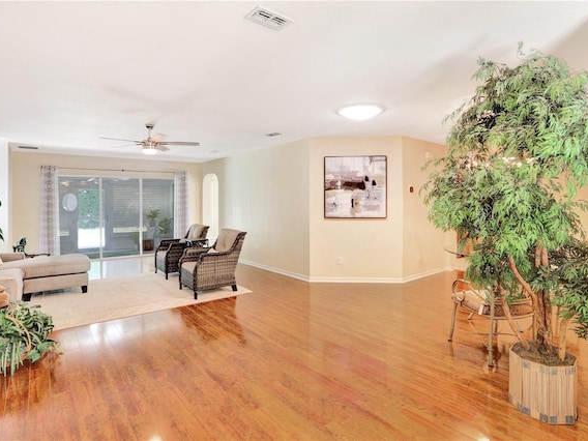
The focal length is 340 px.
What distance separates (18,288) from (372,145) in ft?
17.7

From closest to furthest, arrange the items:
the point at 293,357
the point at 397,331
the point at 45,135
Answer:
the point at 293,357 → the point at 397,331 → the point at 45,135

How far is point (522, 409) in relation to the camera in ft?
7.21

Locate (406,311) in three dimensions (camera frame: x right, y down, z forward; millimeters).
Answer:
(1461, 1177, 4347)

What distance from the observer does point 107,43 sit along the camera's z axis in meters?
2.54

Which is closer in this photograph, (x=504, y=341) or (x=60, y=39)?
(x=60, y=39)

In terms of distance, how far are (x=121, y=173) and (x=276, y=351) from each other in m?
7.49

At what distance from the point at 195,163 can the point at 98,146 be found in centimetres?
303

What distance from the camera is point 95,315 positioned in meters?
4.28

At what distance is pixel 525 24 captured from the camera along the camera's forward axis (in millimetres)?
2200

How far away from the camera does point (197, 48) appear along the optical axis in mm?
2594

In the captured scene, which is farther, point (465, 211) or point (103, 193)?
point (103, 193)

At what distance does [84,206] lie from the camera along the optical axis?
8581 millimetres

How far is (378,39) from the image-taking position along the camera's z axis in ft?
8.00

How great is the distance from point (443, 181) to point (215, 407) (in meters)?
2.20

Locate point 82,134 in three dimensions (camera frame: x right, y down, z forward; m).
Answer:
(-3.58, -1.46, 5.81)

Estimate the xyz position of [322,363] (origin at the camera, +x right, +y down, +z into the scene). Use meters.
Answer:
(0.25, 1.25, 2.95)

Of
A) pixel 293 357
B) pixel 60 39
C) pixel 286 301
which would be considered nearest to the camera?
pixel 60 39

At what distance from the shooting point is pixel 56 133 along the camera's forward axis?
575 cm

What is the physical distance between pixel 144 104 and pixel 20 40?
155 centimetres

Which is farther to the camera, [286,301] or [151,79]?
[286,301]

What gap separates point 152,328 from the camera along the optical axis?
3842 mm

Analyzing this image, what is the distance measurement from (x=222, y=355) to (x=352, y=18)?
2927mm
